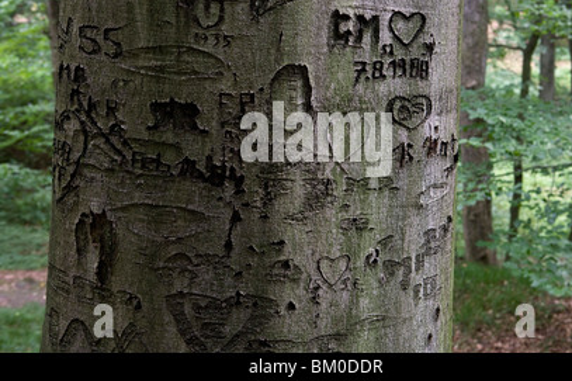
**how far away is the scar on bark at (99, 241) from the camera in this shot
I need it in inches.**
Depth: 52.7 inches.

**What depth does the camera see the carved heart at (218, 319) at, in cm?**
The carved heart at (218, 319) sits about 131.6 centimeters away.

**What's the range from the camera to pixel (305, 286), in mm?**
The depth is 1322 millimeters.

